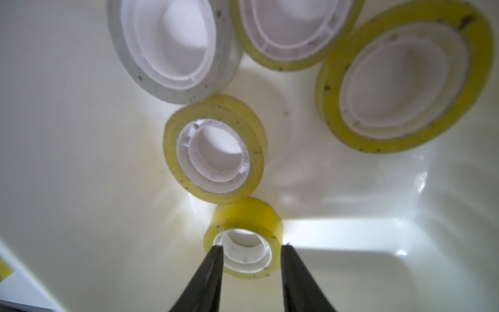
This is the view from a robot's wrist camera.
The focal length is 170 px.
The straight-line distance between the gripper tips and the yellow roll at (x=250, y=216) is 24 millimeters.
